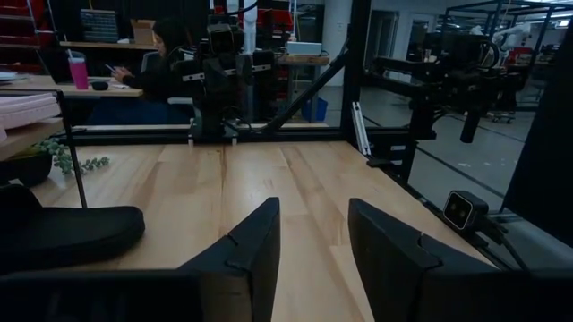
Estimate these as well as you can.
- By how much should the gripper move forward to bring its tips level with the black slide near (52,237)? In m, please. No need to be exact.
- 0.19 metres or so.
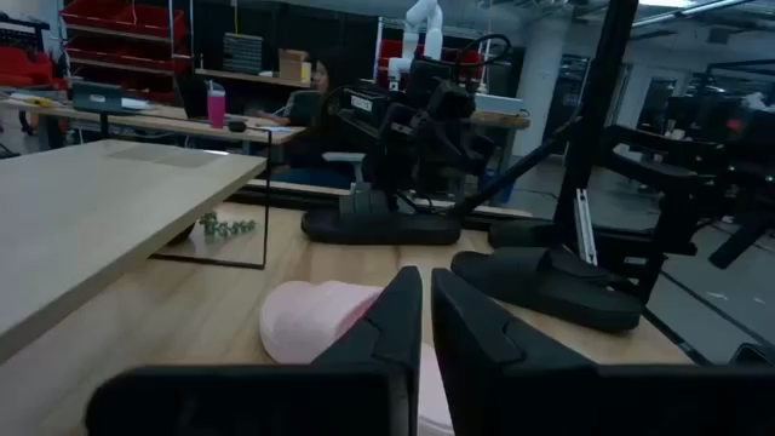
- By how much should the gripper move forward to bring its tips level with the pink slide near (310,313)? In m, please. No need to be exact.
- 0.22 metres or so.
